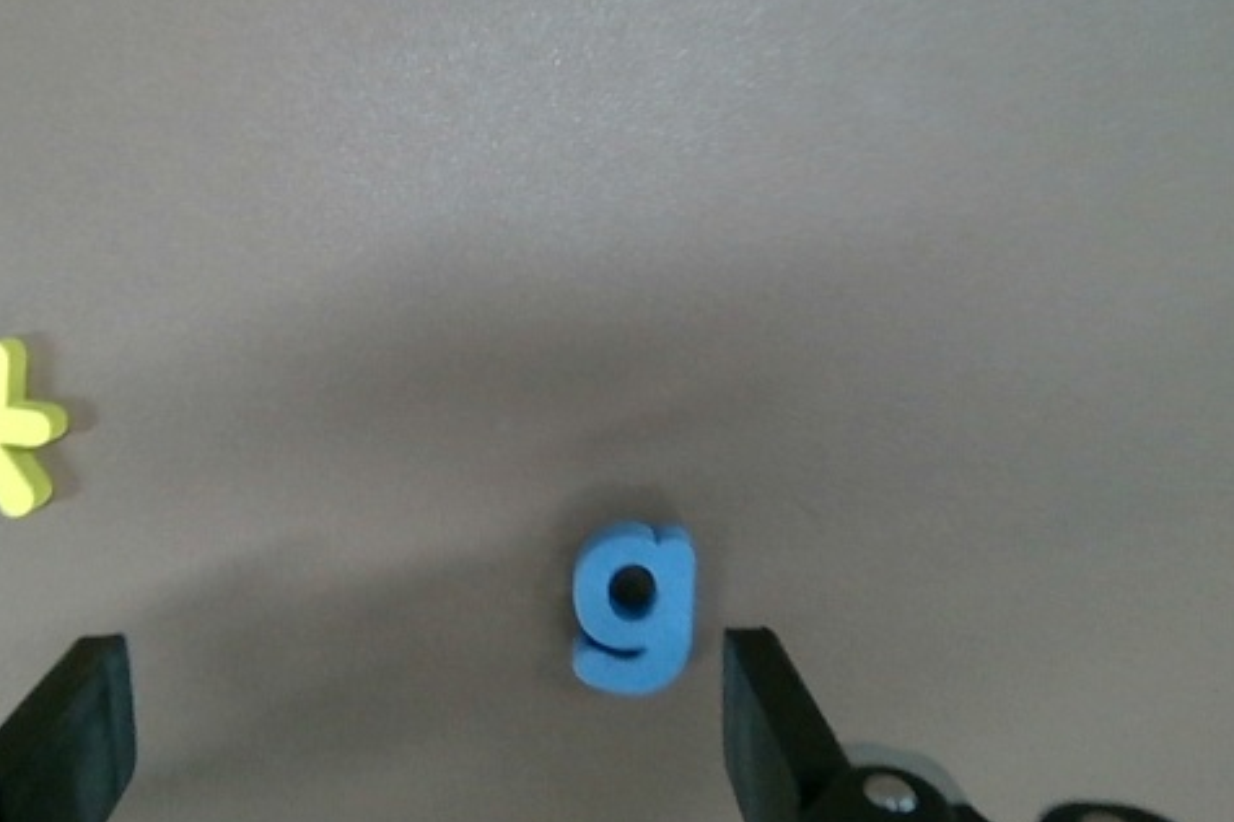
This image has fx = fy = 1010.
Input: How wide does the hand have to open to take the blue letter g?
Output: around 2.3 cm
